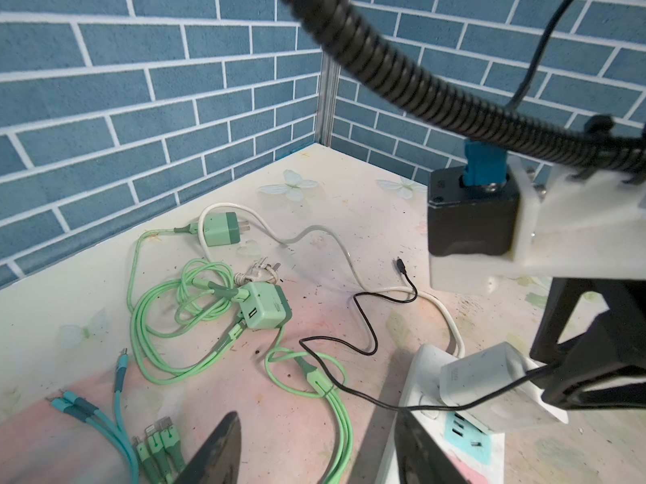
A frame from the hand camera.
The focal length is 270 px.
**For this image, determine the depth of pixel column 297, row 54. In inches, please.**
It's roughly 22.9 inches from the lens.

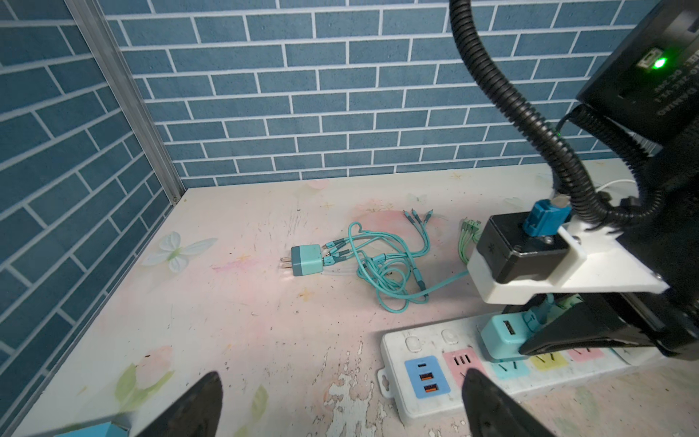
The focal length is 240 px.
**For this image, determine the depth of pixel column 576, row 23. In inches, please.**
It's roughly 19.3 inches from the lens.

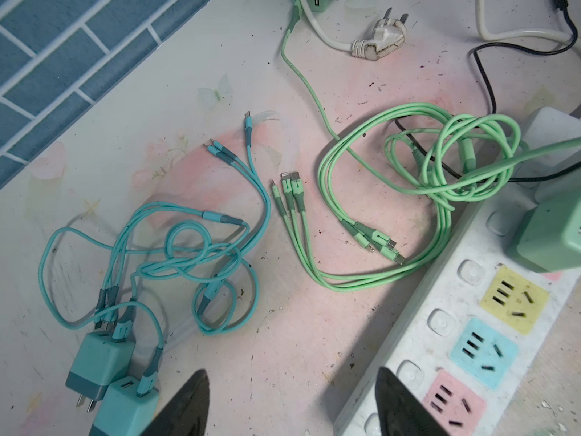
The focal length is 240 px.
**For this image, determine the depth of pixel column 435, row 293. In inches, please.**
It's roughly 7.1 inches from the lens.

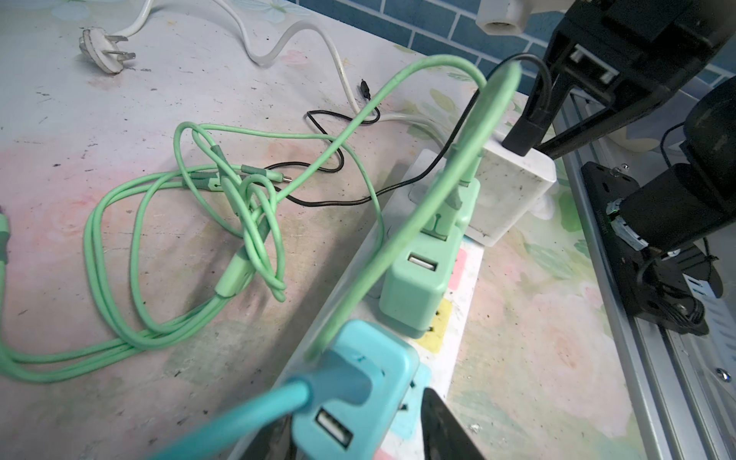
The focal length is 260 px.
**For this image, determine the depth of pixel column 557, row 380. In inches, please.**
It's roughly 7.1 inches from the lens.

